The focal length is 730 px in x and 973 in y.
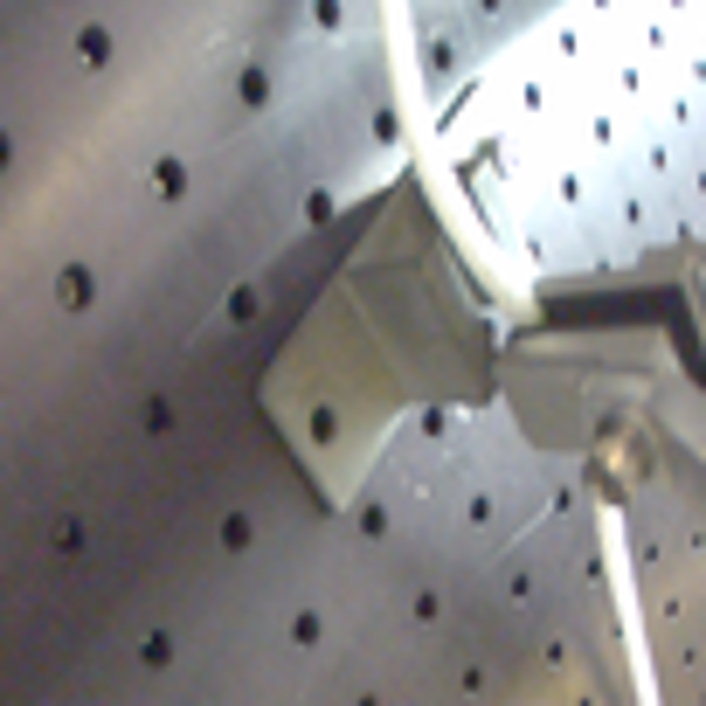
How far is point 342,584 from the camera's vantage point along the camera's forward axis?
0.16 metres

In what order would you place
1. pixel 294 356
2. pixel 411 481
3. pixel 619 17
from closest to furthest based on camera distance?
pixel 294 356
pixel 411 481
pixel 619 17

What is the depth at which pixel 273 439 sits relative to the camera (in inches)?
5.98

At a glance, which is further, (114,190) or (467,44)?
(467,44)

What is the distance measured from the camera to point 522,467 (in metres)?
0.20

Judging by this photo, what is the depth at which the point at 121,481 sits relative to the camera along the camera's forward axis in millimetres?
133

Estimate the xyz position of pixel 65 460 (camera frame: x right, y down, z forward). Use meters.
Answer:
(-0.053, 0.015, 0.127)

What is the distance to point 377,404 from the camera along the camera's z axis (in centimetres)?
16.2

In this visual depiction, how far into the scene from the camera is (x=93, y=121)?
128 mm

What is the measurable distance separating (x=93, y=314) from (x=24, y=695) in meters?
0.06

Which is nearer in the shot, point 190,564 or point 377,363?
point 190,564

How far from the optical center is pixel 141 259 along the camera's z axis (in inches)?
5.31

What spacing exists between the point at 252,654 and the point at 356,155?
0.09 m

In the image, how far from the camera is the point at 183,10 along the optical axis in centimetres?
13.8

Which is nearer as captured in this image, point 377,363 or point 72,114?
point 72,114

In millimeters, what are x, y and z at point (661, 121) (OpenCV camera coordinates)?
(107, -61, 234)

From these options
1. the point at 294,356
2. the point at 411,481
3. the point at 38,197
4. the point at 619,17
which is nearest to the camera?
the point at 38,197

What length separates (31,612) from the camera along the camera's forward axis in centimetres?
12.3

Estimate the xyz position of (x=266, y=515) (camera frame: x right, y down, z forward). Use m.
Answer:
(-0.018, 0.026, 0.151)

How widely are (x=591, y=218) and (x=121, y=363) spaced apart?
14.3cm

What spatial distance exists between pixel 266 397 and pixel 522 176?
0.09 metres

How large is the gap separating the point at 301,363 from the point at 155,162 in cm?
4.3

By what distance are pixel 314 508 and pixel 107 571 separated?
4.7 centimetres
